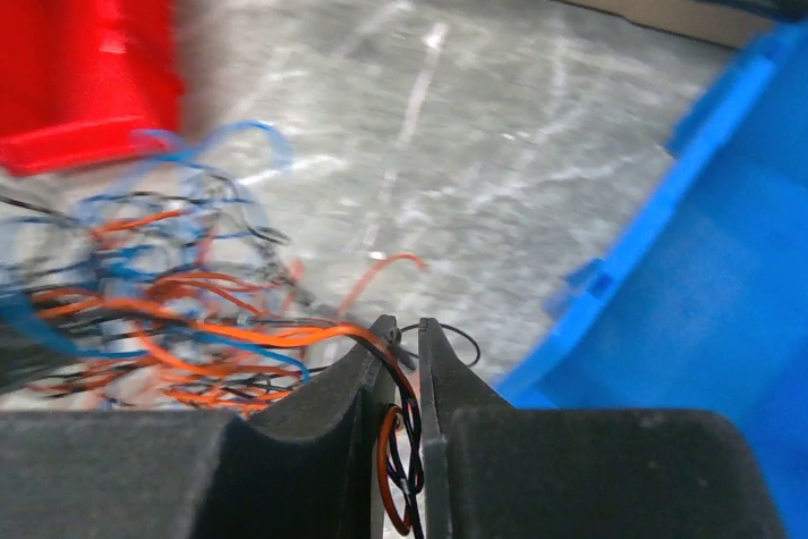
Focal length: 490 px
(1) The blue plastic bin at <728, 318> should sit in the middle of the final image. Adding canvas is not allowed, only trimming: which side, right or left?
Solution: left
(2) With x increasing rightward, is the step dx from the image centre to the blue plastic bin at <728, 318> positive?
Solution: yes
